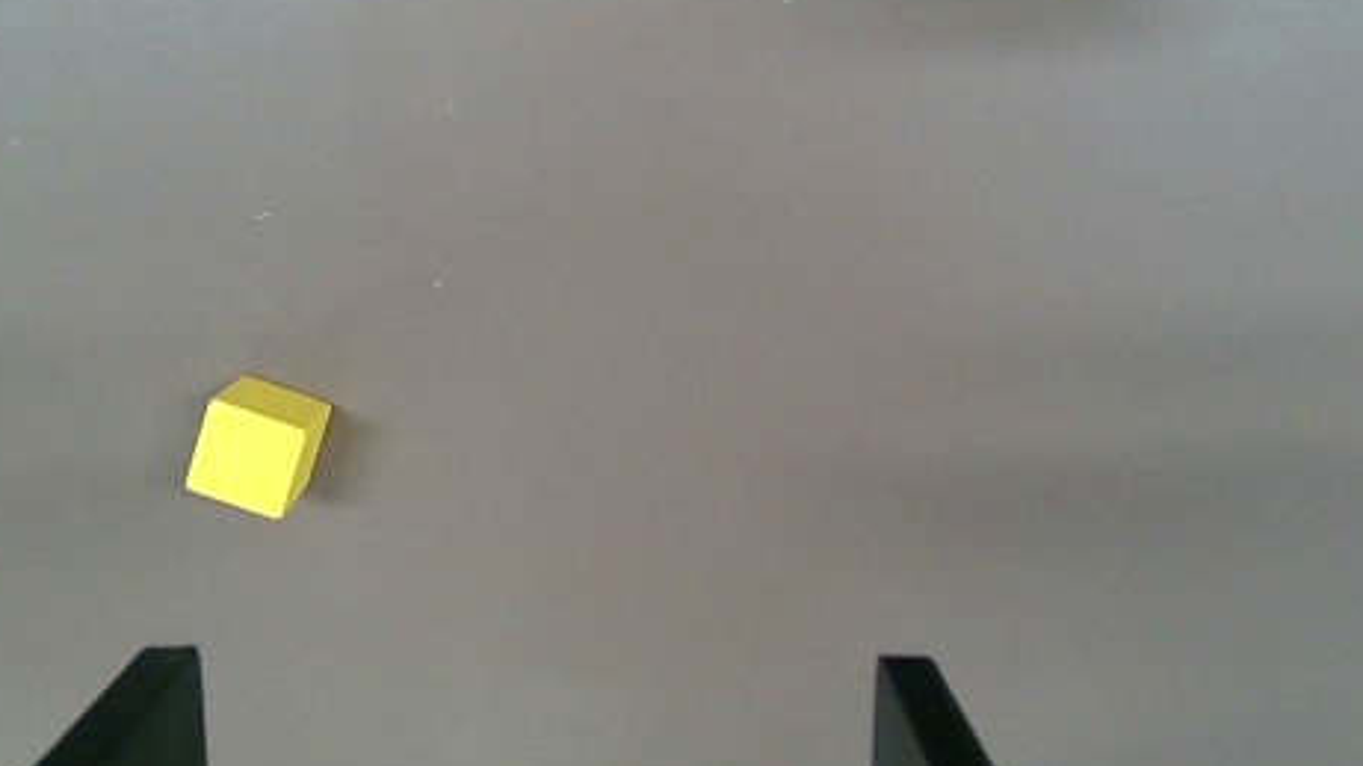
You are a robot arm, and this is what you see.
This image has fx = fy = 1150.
### open gripper how much for the block @ (258, 439)?
Around 0.055 metres across.

### How far off is the block @ (258, 439) from whoever took this picture?
It's roughly 0.552 metres from the lens.

